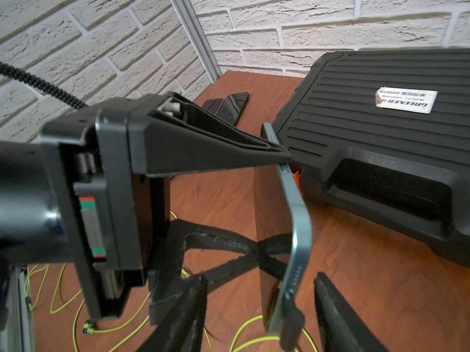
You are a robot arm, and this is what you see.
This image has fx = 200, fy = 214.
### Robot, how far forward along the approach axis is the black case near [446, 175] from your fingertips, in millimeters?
106 mm.

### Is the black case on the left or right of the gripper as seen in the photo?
Right.

